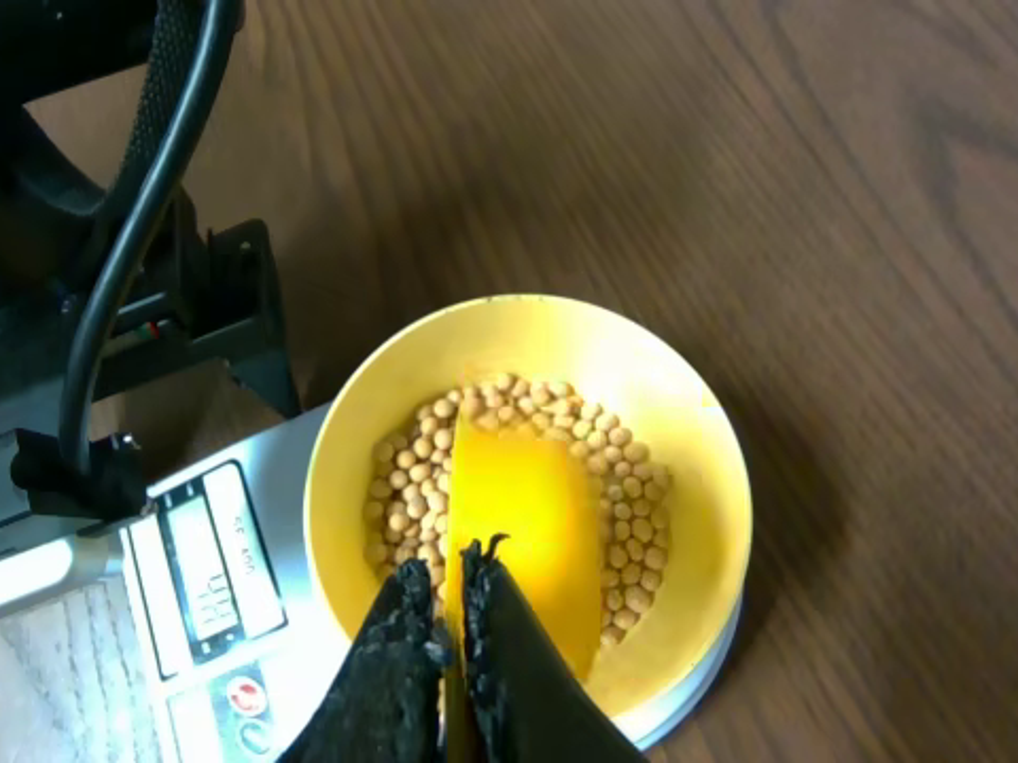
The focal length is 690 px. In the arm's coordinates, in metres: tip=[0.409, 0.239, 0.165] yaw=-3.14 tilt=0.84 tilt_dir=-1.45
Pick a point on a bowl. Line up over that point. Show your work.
Bowl: pixel (717, 477)
Spot straight below the gripper: (486, 654)
Error right in the image ≈ 0.066 m
Error up in the image ≈ 0.042 m
Image right, in the arm's axes = (cos(yaw), sin(yaw)) = (cos(-3.14), sin(-3.14)) = (-1.000, -0.002)
Image up, in the arm's axes = (-sin(yaw), cos(yaw)) = (0.002, -1.000)
Move = error right · image right + error up · image up = 0.066 · (-1.000, -0.002) + 0.042 · (0.002, -1.000) = (-0.066, -0.042) m
Target = tip + move = (0.409, 0.239) + (-0.066, -0.042) = (0.343, 0.197) m
Distance to move = √((-0.066)² + (-0.042)²) = 0.078 m
Lined up already (within 0.02 m)? 0.078 ≥ 0.02, so no
